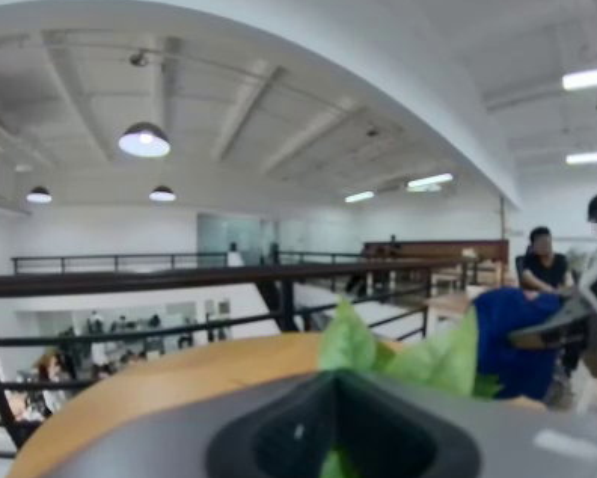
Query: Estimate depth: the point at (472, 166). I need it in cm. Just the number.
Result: 224.7
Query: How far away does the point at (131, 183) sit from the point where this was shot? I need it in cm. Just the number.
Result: 517.0
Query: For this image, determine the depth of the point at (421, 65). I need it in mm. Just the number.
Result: 1680
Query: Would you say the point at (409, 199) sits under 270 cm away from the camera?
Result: No.
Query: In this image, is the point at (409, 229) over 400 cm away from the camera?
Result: Yes.
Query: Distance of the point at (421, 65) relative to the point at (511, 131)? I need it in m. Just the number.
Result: 3.251
